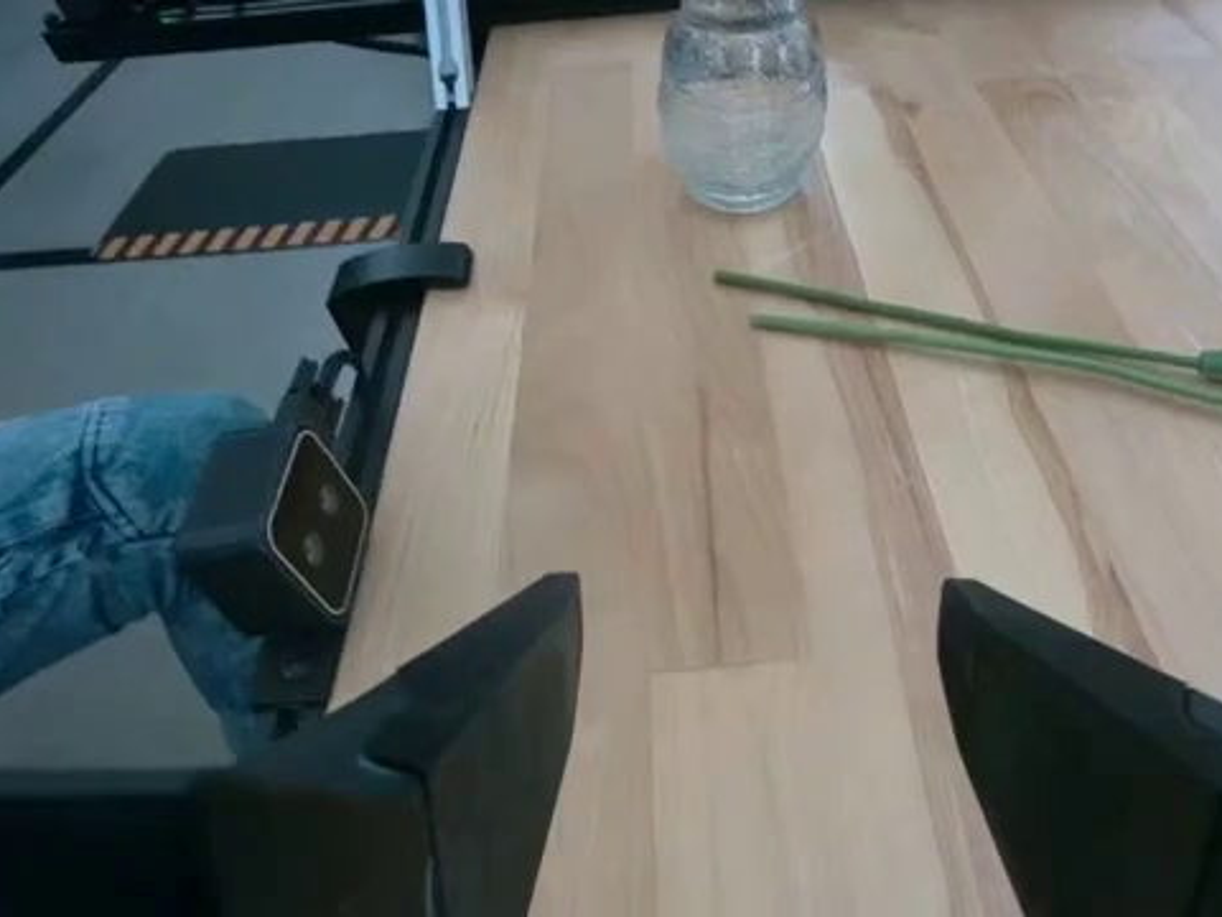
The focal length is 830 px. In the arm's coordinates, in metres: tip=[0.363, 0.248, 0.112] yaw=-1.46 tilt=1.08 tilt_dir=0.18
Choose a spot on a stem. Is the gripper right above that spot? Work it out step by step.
Stem: pixel (1073, 345)
Going straight down, the gripper lands at: (797, 865)
Error right in the picture ≈ 0.117 m
Error up in the picture ≈ 0.178 m
Picture right, in the arm's axes = (cos(yaw), sin(yaw)) = (cos(-1.46), sin(-1.46)) = (0.111, -0.994)
Picture up, in the arm's axes = (-sin(yaw), cos(yaw)) = (0.994, 0.111)
Move = error right × picture right + error up × picture up = 0.117 × (0.111, -0.994) + 0.178 × (0.994, 0.111) = (0.190, -0.097) m
Target = tip + move = (0.363, 0.248) + (0.190, -0.097) = (0.553, 0.151) m
Length of the move = √(0.190² + (-0.097)²) = 0.213 m
Lined up (within 0.02 m)? 0.213 ≥ 0.02, so no
